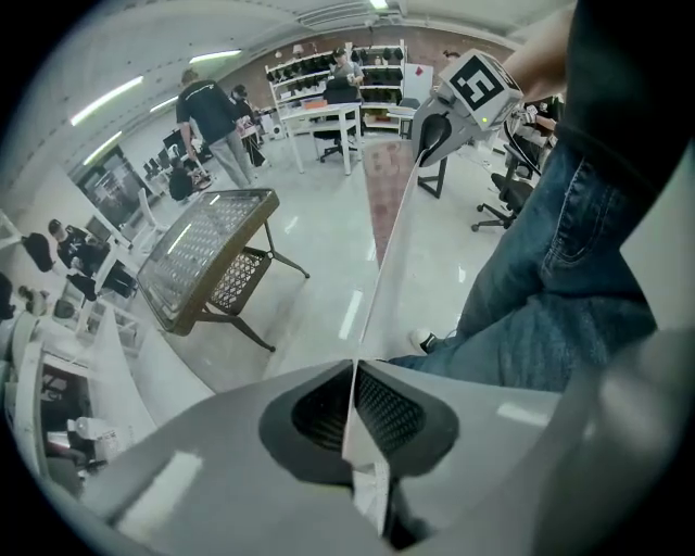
Q: Which of the surface at x=248, y=295 and the surface at x=418, y=262 is at the front, depth-wise?
A: The surface at x=248, y=295.
Q: Which lies at a shorter distance from the camera: the surface at x=283, y=154 or the surface at x=345, y=256?
A: The surface at x=345, y=256.
Q: camera to the surface at x=490, y=224 distance pls
A: 1.096 m.
Q: If you stretched a string from the surface at x=212, y=269 straight to the surface at x=349, y=229, how long would it be?
A: 1.033 m.
Q: Can you tell how far the surface at x=349, y=229 is from the camera?
A: 1.287 m.
